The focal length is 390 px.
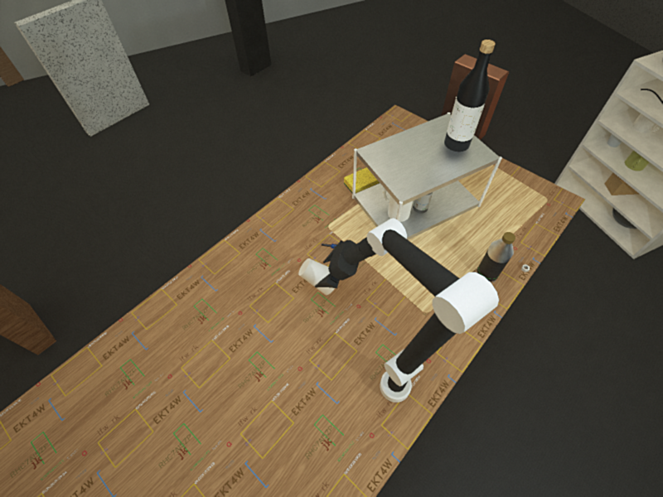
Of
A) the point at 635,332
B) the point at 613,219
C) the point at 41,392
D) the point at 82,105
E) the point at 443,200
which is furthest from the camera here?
the point at 82,105

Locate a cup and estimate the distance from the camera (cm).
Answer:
(315, 274), 101.4 cm

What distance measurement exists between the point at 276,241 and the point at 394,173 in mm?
423

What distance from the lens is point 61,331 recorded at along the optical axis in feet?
5.685

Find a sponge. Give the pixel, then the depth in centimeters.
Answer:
(361, 180), 134.6 centimeters

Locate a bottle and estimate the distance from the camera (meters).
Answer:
[470, 102], 1.018 meters

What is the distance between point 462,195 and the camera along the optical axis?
1.317m

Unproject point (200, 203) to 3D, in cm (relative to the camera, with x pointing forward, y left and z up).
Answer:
(214.7, 72.0, 24.8)

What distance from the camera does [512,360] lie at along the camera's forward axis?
64.02 inches

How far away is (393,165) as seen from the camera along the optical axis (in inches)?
44.34

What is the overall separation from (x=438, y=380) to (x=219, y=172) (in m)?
1.765

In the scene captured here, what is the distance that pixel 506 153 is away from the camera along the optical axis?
2329mm

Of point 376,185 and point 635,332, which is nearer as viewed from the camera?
point 376,185

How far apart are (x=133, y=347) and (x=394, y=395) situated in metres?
0.699

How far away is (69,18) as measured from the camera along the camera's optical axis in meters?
2.056

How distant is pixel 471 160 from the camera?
3.715ft

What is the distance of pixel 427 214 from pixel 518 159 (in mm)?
1359

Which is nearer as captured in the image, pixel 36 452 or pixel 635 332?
pixel 36 452

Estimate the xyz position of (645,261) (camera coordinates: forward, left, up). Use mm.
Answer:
(1889, -1513, -62)

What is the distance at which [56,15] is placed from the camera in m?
2.009
